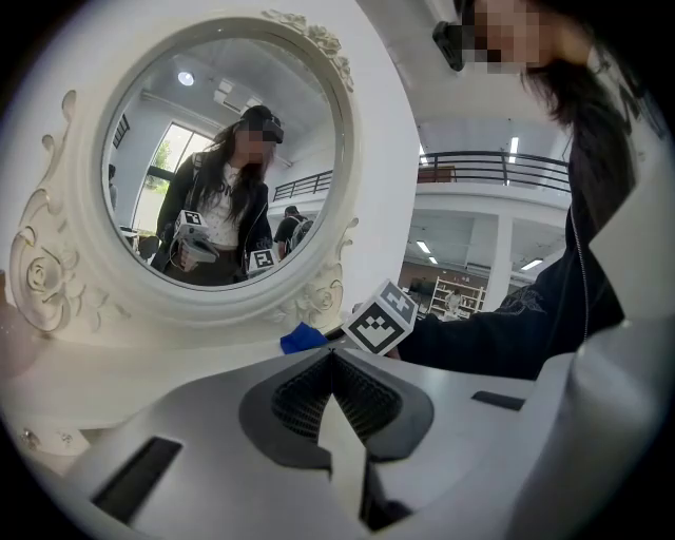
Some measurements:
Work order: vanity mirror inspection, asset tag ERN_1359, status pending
Query: what depth is the spot at column 360, row 191 at
Result: 41.3 cm
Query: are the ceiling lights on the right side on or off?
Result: Switched on
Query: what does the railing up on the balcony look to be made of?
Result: Dark painted metal
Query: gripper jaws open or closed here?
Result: The jaws look closed at the tips, with a gap between them nearer the base.
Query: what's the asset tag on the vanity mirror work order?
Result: The asset tag is ERN_1359.
Query: What's the z-distance of the spot at column 302, row 339 from the camera?
Result: 27.8 cm
